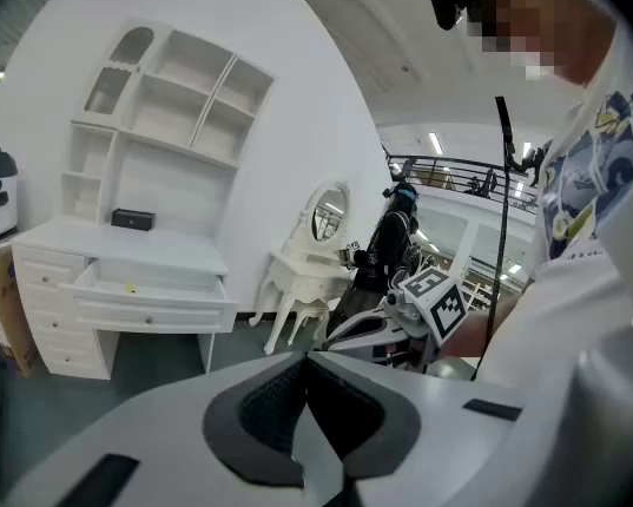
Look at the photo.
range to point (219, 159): 0.81 metres
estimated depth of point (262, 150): 1.12 metres
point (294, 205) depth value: 1.45 metres
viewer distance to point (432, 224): 4.09 metres
